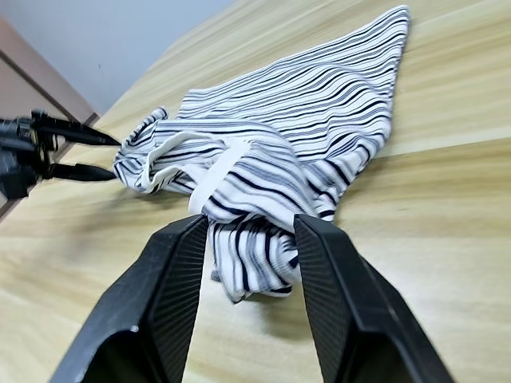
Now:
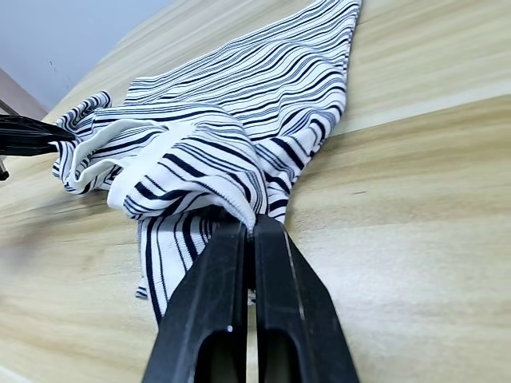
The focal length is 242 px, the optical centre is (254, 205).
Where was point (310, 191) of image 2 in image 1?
[356, 205]
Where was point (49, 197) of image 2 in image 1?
[115, 193]
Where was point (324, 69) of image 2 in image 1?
[370, 98]
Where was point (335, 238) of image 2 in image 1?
[380, 246]
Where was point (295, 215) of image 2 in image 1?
[343, 224]
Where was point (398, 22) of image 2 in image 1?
[443, 55]
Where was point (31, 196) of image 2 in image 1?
[96, 191]
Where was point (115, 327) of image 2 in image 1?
hidden
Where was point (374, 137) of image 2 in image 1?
[417, 162]
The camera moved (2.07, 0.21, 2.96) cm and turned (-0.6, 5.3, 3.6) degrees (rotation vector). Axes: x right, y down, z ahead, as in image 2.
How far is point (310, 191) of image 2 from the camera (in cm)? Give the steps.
In image 1: (356, 205)
Lens distortion: small
Corrected for the turn = (356, 205) rotated by (0.6, -5.3, -3.6) degrees = (330, 197)
Disparity in x = 330 − 310 = 20 px
Pixels from centre = 330 − 254 = 76 px
Depth = (focal length × move right − pixels from centre × move ahead) ÷ disparity = (242 × 2.07 − 76 × 2.96) ÷ 20 = (500.94 − 224.96) ÷ 20 = 275.98 ÷ 20 = 13.8 cm
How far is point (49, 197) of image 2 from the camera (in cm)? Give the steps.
In image 1: (115, 193)
Lens distortion: small
Corrected for the turn = (115, 193) rotated by (0.6, -5.3, -3.6) degrees = (83, 200)
Disparity in x = 83 − 49 = 34 px
Pixels from centre = 83 − 254 = -171 px
Depth = (focal length × move right − pixels from centre × move ahead) ÷ disparity = (242 × 2.07 − (-171) × 2.96) ÷ 34 = (500.94 − (-506.16)) ÷ 34 = 1007.1 ÷ 34 = 29.6 cm
